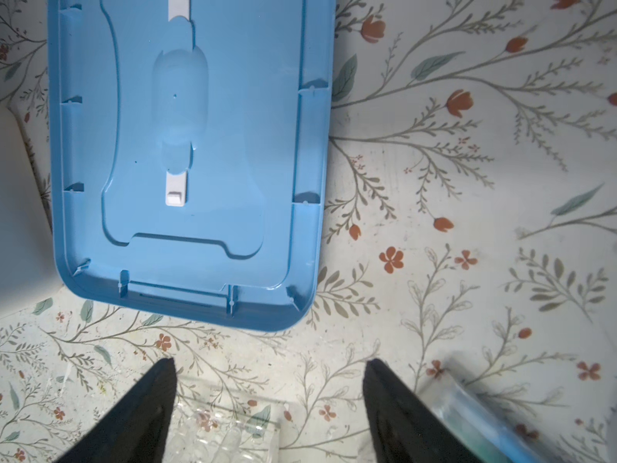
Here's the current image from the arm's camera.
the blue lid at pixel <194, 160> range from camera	201 mm.
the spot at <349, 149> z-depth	193 mm.
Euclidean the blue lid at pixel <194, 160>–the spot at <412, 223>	172 mm.
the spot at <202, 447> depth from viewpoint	228 mm.
